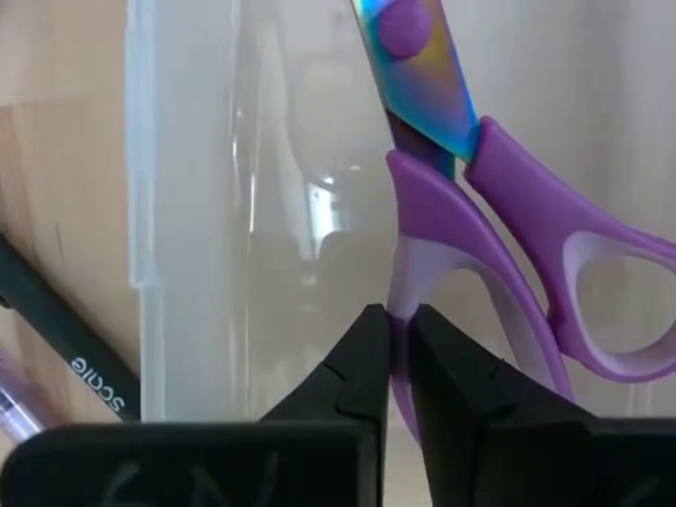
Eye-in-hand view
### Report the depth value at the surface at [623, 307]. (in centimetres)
12.3

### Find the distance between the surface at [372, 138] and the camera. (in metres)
0.122

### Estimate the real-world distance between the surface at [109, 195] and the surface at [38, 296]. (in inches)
1.3

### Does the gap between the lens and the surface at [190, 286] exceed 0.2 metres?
no

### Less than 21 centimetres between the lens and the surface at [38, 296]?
yes

